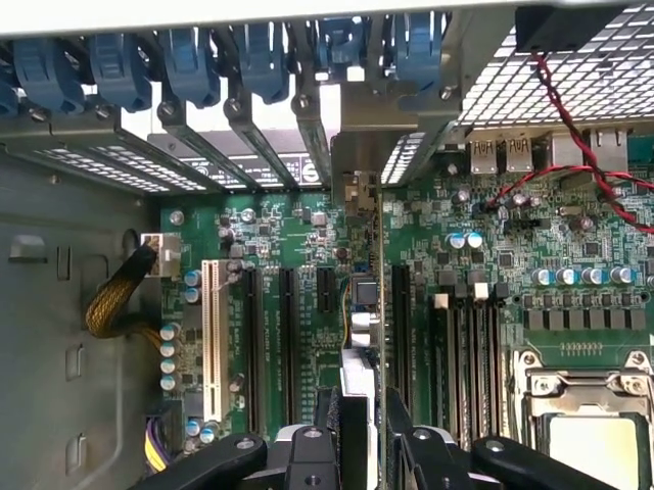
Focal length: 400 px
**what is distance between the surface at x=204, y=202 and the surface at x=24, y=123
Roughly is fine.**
113 millimeters

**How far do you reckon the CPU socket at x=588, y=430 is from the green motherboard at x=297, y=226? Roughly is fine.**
186 millimeters

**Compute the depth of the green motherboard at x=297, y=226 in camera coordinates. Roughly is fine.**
227 millimeters

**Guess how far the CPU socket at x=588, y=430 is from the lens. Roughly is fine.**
205 millimeters

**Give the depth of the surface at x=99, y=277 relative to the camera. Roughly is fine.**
189 millimeters

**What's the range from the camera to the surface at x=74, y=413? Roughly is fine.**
168 millimeters

